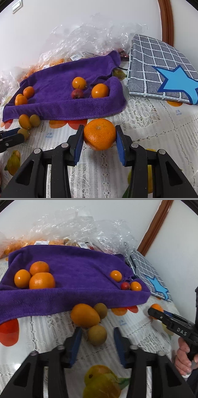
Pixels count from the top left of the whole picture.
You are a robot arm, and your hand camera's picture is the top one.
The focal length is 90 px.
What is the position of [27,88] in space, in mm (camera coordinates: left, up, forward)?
(231, 37, 236)

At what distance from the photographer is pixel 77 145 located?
7.9 cm

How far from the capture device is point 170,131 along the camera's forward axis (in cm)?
11.2

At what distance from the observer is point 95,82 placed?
19.6 centimetres

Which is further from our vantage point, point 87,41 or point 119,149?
point 87,41

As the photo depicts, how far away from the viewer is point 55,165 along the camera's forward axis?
5.0 centimetres

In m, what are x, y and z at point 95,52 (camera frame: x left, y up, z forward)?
(0.014, 0.181, 0.330)

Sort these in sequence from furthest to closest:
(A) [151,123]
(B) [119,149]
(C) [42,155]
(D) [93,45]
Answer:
(D) [93,45] > (A) [151,123] > (B) [119,149] > (C) [42,155]

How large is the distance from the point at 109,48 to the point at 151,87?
0.753ft

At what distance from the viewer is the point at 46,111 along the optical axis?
16.0 cm

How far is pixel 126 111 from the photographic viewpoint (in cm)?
16.0

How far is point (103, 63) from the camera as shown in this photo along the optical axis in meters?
0.279

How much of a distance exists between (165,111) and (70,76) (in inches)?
10.78

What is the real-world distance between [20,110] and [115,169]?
0.236 metres

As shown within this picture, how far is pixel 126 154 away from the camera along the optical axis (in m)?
0.068

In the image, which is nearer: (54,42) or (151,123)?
(151,123)

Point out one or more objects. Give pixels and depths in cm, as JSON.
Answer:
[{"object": "purple towel", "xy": [61, 85], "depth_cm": 25.4}, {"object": "grey checked cushion", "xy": [166, 67], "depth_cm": 20.9}, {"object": "desk", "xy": [166, 137], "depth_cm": 10.7}, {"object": "mandarin", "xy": [100, 134], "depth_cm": 9.4}]

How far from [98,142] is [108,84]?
0.406 ft
